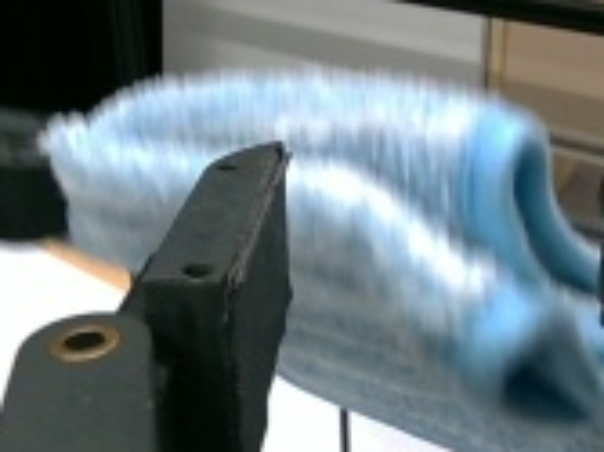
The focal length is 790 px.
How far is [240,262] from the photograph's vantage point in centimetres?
7.6

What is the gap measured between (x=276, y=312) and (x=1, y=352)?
55.1cm

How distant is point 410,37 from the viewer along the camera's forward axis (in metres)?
1.562

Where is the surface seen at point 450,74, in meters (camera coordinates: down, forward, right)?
(-0.307, 1.545, 0.302)

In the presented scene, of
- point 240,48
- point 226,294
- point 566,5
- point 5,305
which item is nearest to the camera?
point 226,294

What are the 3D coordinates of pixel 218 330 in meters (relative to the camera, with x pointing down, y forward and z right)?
(0.009, 0.074, -0.007)

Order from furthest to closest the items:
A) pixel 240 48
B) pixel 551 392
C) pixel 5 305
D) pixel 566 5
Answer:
pixel 240 48
pixel 566 5
pixel 5 305
pixel 551 392

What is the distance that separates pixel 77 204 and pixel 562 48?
137.1 centimetres

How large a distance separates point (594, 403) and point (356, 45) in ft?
5.129

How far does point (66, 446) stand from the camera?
6.0cm

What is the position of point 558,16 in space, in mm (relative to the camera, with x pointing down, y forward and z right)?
(-284, 1017, 350)

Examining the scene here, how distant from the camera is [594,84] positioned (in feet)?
4.569

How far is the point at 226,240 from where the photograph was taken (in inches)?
3.14

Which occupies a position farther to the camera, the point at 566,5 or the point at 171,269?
the point at 566,5

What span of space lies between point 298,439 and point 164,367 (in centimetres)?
44.9

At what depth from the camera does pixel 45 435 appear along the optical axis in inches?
2.42

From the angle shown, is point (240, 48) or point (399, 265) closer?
point (399, 265)

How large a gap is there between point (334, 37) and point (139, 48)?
0.414 metres

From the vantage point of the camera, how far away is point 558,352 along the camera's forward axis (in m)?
0.147

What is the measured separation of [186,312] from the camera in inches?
2.90

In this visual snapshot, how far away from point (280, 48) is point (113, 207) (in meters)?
1.650

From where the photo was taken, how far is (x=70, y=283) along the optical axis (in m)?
0.666
